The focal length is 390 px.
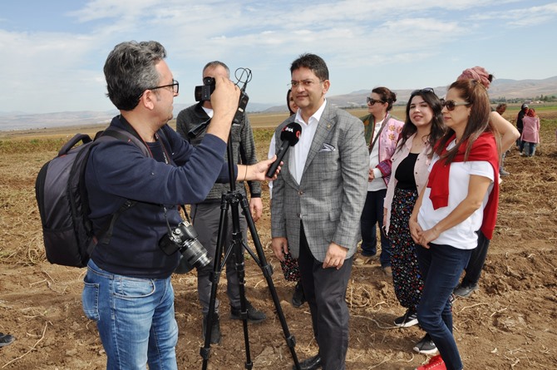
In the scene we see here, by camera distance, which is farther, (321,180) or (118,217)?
(321,180)

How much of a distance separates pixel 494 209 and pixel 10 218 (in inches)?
374

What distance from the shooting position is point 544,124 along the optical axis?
31781 millimetres

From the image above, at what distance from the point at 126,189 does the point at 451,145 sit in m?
2.53

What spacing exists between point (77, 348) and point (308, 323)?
2.45m

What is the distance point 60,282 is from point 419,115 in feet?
17.5

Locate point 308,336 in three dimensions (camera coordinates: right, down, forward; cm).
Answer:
(31, 161, 418)

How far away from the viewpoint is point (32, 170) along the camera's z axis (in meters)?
16.0

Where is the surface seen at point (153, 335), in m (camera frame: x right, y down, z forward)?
(-0.81, 0.98, 2.54)

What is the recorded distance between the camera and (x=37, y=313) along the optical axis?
4715 millimetres

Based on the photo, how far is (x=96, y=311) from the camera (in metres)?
2.21

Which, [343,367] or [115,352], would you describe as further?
[343,367]

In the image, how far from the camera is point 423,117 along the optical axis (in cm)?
417

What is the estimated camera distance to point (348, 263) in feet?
10.5

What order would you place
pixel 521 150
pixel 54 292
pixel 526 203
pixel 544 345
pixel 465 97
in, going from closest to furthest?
pixel 465 97 < pixel 544 345 < pixel 54 292 < pixel 526 203 < pixel 521 150

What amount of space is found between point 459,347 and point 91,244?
3513mm

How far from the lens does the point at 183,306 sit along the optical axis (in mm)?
4844

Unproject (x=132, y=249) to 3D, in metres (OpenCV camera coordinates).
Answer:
(-0.80, 0.35, 2.15)

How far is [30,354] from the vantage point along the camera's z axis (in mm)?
3975

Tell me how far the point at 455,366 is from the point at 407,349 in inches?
30.7

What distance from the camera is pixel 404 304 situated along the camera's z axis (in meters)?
4.23

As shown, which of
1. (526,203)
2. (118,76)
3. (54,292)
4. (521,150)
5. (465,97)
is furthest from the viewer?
(521,150)

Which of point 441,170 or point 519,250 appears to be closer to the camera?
point 441,170
